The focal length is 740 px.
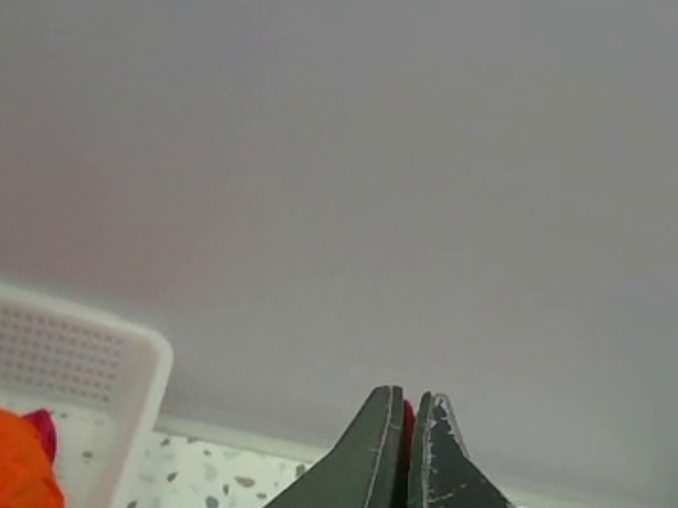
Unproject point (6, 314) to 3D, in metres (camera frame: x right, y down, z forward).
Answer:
(-0.303, 0.057, 0.727)

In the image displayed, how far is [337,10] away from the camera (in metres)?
0.546

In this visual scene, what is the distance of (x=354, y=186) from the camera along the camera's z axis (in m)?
0.638

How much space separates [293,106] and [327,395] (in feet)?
1.099

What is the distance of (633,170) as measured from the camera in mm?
607

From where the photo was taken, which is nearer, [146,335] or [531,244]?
[531,244]

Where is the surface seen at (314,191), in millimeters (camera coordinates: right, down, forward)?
(-19, -53, 643)

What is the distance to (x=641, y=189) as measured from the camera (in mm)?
617

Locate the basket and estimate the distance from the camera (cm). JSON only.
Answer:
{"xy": [23, 342], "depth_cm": 74.2}

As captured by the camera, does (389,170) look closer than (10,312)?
Yes

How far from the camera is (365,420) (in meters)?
0.124

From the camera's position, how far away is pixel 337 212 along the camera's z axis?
2.150 feet

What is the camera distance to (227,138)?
2.028ft

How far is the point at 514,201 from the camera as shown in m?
0.635

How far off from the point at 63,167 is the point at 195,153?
0.110m

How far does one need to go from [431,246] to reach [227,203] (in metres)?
0.183

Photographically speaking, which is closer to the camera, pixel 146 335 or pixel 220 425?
pixel 146 335

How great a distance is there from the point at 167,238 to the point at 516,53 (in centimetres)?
34.3
